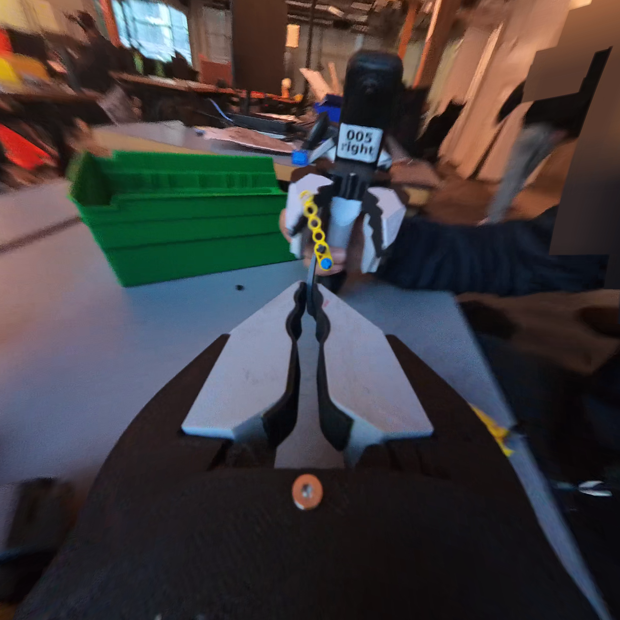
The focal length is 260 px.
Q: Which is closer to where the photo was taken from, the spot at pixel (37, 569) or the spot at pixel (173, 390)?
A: Closer: the spot at pixel (173, 390)
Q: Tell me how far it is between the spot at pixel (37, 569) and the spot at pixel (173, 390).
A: Approximately 11 cm.
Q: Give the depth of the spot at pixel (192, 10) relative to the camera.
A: About 492 cm from the camera.
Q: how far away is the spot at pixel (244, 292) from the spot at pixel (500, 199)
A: It comes to 292 cm.
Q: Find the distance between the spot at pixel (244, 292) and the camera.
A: About 32 cm.
